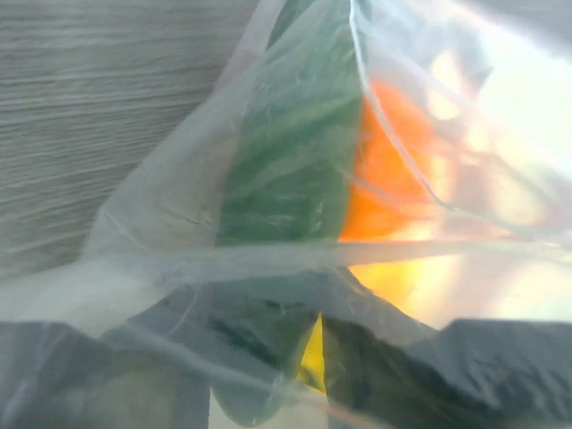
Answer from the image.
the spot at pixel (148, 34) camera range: 15.9 cm.
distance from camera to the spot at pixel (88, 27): 14.5 cm.
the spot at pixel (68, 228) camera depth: 15.2 cm.
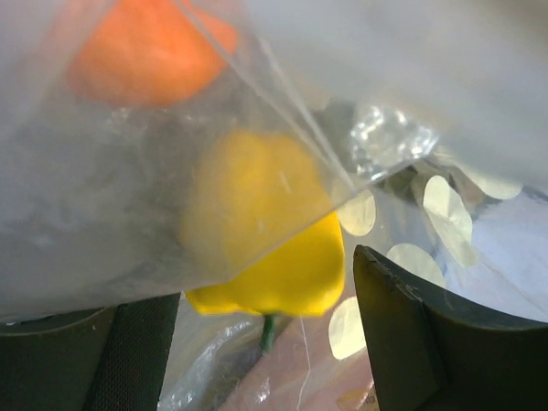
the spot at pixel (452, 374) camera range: 6.2 cm.
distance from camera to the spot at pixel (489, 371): 5.1 cm.
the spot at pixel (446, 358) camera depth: 6.3 cm.
